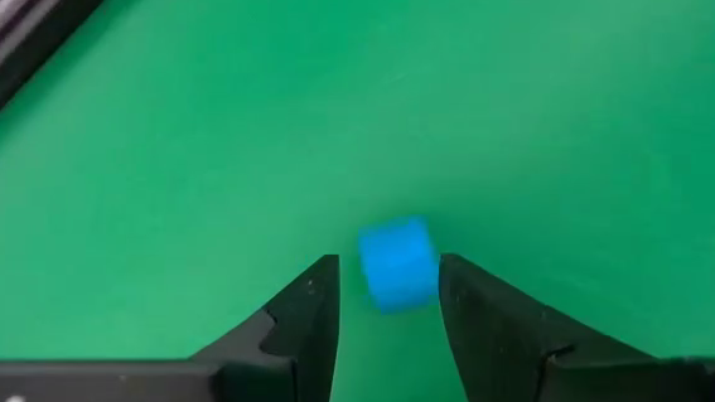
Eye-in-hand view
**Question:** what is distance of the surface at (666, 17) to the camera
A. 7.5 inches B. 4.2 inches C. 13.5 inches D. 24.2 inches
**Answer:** A.

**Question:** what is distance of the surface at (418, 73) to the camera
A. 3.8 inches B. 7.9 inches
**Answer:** B.

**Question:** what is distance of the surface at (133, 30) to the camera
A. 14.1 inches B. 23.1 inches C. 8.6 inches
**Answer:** C.

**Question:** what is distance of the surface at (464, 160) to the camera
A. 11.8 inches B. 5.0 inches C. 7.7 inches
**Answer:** C.

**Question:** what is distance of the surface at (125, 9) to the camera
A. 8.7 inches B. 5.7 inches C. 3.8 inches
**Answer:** A.

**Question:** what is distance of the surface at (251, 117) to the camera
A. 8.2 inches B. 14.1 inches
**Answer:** A.

